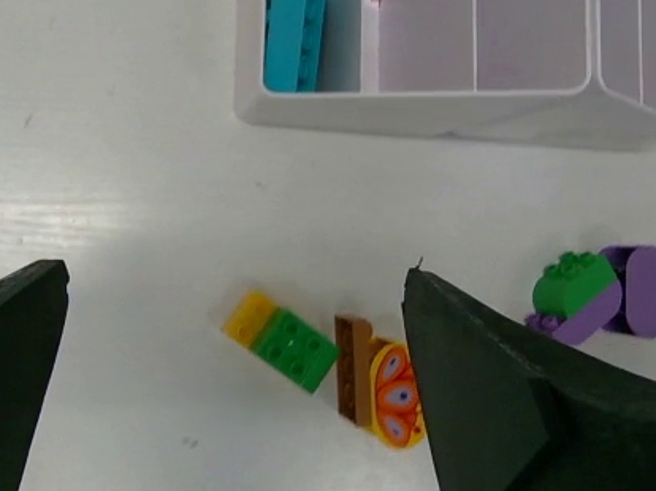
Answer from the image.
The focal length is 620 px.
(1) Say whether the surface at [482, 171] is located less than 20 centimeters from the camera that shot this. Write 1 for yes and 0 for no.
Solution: 0
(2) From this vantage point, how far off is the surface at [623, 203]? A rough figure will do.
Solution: I'd say 48 centimeters.
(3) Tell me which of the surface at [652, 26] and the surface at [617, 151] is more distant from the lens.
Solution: That's the surface at [617, 151].
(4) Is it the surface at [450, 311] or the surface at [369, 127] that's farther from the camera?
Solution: I think the surface at [369, 127].
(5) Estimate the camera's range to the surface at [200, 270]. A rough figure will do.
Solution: Depth: 37 centimeters.
